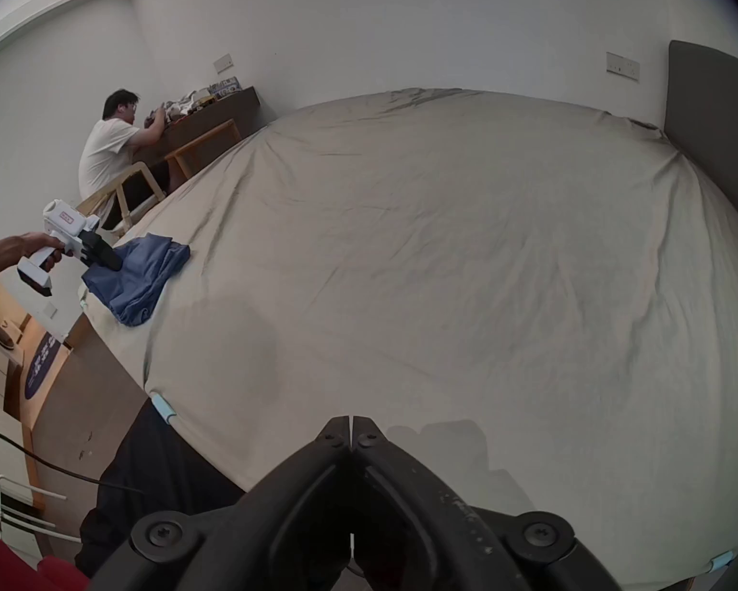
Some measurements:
**Question:** How far does the surface at <327, 354> lie from the point of view of this shot? Answer in a sentence.
**Answer:** The surface at <327, 354> lies at roughly 25.6cm from the camera.

**Question:** Judge whether the surface at <544, 424> lies more than 10cm away from the camera.
**Answer:** yes

**Question:** How far into the scene is the surface at <163, 110>, counting from the camera? Answer in a sentence.
**Answer:** Relative to the camera, the surface at <163, 110> sits at a depth of 111.3cm.

**Question:** How far away from the viewer does the surface at <184, 466> sit? Answer in a sentence.
**Answer:** The camera sees the surface at <184, 466> at a depth of 20.0cm.

**Question:** Which one is deeper in the image, the surface at <265, 86> or the surface at <212, 416>? Answer in a sentence.
**Answer:** In this photo, of the surface at <212, 416> and the surface at <265, 86>, the more distant one is the surface at <265, 86>.

